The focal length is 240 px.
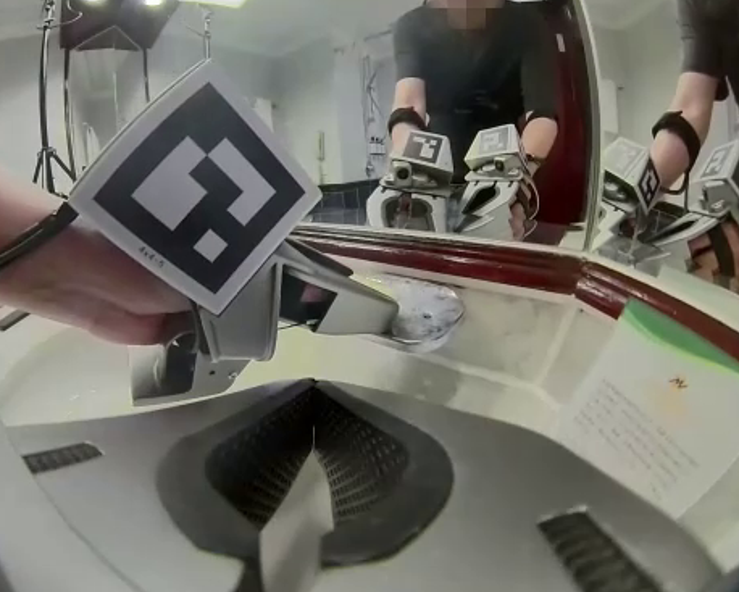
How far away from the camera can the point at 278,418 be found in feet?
0.213

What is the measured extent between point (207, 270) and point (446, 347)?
0.242 metres

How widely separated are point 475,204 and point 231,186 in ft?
1.240

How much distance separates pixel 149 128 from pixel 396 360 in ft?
0.926

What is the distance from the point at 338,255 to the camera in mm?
277

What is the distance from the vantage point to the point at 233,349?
0.349ft

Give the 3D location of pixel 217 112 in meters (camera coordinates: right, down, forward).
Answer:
(-0.054, -0.067, 0.062)

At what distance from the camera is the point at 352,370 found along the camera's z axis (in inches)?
10.48

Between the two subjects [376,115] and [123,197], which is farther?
[376,115]

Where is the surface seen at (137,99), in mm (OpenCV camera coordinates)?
(-1307, -1125, 712)

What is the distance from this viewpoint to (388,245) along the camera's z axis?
246mm

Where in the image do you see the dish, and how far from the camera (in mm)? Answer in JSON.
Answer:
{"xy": [430, 313], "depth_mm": 206}

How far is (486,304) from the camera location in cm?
22.2

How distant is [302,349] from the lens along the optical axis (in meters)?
0.292

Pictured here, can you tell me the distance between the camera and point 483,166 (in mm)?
361

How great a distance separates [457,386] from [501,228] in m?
0.229

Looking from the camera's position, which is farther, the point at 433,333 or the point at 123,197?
the point at 433,333

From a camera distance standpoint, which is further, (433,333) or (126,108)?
(126,108)
